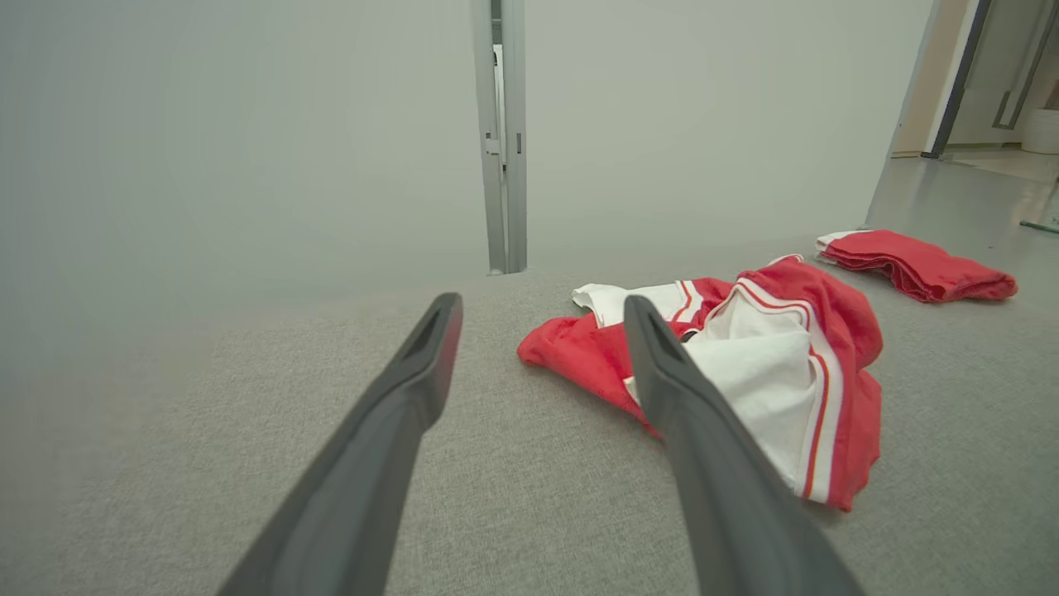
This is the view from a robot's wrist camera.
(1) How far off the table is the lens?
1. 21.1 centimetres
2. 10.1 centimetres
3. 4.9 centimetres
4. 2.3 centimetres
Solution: 1
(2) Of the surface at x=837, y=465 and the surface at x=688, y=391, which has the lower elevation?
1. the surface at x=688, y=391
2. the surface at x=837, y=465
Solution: 2
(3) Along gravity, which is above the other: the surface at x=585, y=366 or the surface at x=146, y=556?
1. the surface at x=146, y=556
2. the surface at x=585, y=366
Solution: 2
